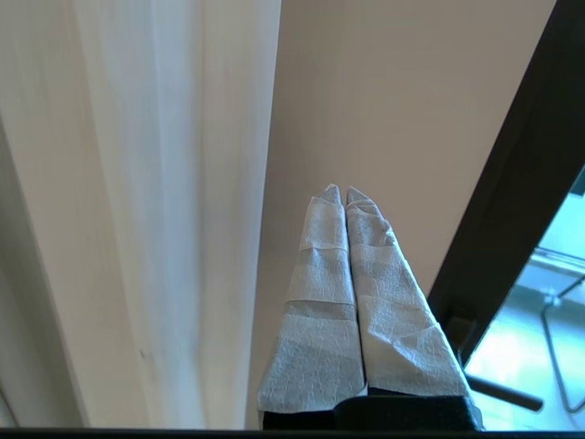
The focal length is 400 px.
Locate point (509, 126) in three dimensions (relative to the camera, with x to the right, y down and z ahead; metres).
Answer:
(0.211, -0.090, 0.377)

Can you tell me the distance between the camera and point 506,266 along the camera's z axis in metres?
0.452

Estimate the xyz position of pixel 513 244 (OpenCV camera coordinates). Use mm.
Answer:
(251, 28, 437)

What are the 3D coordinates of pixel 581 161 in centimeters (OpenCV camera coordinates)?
(28.5, -5.7, 37.7)

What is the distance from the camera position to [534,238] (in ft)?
1.409

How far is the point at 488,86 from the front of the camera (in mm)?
371

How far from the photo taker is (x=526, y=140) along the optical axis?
37.9 centimetres

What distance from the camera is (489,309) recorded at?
0.484 metres

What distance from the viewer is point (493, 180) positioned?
1.328 ft

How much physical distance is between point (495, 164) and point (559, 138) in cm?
6.1

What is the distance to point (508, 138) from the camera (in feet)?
1.253

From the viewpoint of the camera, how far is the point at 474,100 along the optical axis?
38.2 cm

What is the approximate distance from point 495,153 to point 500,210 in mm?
66

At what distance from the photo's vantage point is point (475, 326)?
0.500 meters
